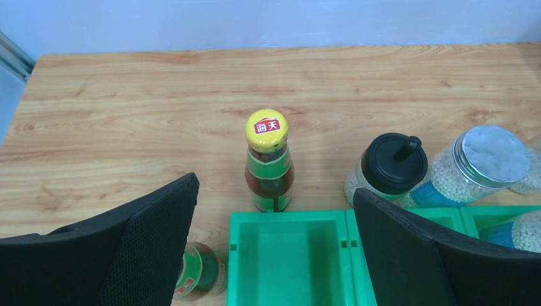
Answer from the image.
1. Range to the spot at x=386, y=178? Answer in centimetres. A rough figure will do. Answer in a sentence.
From the lens, the spot at x=386, y=178 is about 27 centimetres away.
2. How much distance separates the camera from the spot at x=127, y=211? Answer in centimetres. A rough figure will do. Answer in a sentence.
The spot at x=127, y=211 is at a depth of 9 centimetres.
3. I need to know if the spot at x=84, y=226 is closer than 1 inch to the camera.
No.
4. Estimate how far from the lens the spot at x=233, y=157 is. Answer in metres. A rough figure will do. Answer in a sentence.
In this image, the depth of the spot at x=233, y=157 is roughly 0.40 metres.
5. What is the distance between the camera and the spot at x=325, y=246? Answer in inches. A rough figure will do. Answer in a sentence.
The z-distance from the camera to the spot at x=325, y=246 is 13 inches.
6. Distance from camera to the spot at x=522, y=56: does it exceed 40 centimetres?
Yes.
